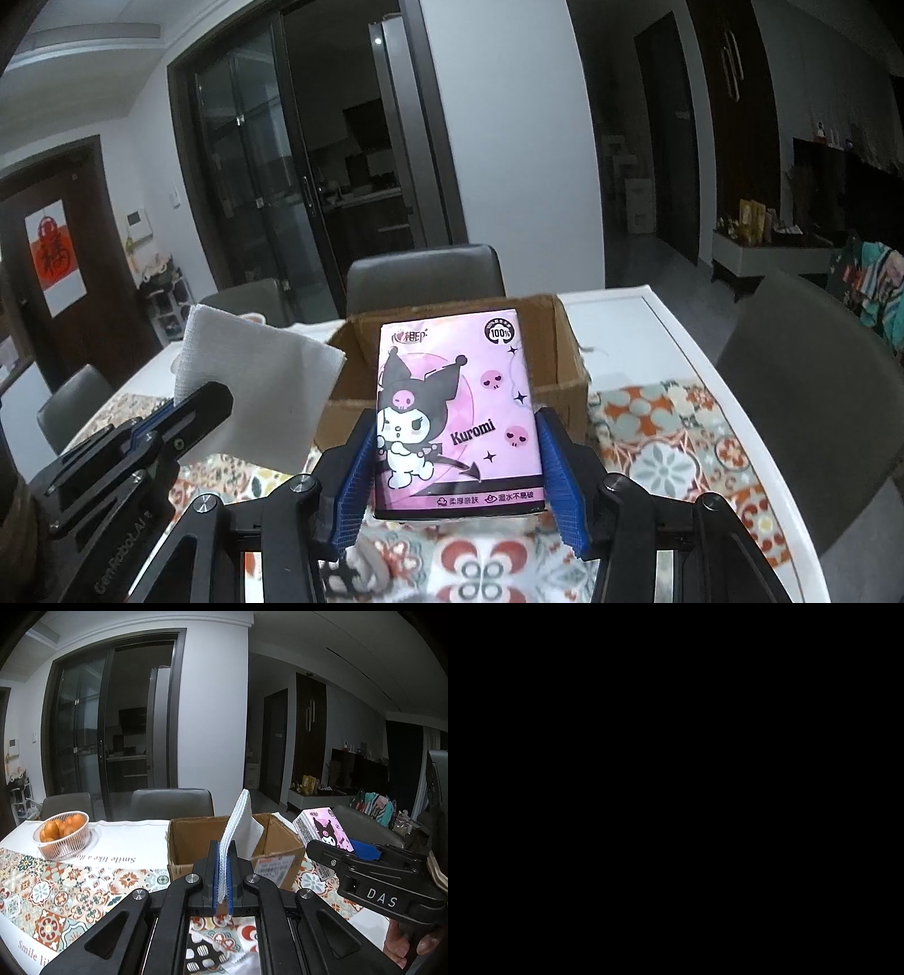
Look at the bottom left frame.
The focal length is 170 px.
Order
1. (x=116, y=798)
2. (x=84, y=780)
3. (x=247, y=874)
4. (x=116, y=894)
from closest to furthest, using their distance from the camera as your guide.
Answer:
(x=247, y=874) → (x=116, y=894) → (x=84, y=780) → (x=116, y=798)

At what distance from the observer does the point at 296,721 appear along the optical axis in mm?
2256

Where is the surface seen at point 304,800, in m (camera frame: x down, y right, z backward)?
(-0.010, 1.146, -2.226)

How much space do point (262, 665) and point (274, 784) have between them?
7.316 ft

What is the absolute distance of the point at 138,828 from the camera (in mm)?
595

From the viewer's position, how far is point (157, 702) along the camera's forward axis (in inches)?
52.74

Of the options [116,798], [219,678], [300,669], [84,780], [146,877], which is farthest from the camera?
[116,798]

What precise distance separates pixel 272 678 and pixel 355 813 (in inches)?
129.53

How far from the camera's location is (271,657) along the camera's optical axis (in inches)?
69.43

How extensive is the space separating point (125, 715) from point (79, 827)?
3.403 meters

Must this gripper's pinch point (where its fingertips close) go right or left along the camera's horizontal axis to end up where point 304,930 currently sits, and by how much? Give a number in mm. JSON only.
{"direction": "right", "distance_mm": 33}

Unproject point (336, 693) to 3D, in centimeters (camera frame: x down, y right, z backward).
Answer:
(-197.8, 209.9, -218.5)

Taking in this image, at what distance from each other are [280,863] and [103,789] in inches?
66.74

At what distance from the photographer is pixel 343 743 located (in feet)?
8.279

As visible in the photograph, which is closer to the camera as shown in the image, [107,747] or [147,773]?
[147,773]

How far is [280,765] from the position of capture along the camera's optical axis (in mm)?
2911

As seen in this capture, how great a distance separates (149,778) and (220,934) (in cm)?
165.3

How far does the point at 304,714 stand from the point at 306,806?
4.658ft

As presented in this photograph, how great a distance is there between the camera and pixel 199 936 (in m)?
0.195

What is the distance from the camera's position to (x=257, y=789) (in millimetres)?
3781

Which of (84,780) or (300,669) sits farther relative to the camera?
(300,669)

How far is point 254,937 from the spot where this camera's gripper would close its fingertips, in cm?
24.5

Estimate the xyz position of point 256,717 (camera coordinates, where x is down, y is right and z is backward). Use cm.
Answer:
(-188.1, 76.1, -346.0)

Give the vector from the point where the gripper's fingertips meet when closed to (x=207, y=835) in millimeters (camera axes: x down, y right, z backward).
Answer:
(42, -32, -245)

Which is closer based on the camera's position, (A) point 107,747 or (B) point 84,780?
(B) point 84,780

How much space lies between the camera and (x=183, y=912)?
57 mm

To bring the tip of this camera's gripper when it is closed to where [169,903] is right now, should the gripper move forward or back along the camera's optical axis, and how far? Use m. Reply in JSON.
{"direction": "back", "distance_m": 0.070}
